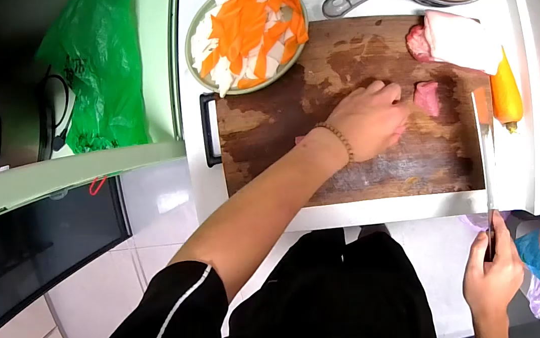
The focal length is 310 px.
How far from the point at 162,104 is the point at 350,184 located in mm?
379

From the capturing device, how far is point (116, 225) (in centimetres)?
151.6

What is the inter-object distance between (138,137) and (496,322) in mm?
657

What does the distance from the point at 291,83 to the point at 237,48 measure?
101mm

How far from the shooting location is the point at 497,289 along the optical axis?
0.285m

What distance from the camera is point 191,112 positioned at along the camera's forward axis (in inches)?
20.91

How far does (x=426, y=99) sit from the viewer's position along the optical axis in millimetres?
417

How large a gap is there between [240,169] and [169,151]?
0.605ft

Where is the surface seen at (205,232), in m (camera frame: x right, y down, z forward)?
(-0.066, 0.059, 0.299)

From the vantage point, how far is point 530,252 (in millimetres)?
394

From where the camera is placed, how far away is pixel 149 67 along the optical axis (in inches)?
22.35

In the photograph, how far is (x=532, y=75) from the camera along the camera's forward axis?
0.363 m

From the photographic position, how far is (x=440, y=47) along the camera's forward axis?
0.372 m

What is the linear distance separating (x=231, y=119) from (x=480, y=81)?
404mm

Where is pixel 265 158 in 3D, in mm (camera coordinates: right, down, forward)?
(-7, -16, 489)

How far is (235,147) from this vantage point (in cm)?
49.9

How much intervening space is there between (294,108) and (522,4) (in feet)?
1.438

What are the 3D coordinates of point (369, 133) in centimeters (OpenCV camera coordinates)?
(11.9, -4.5, 36.4)
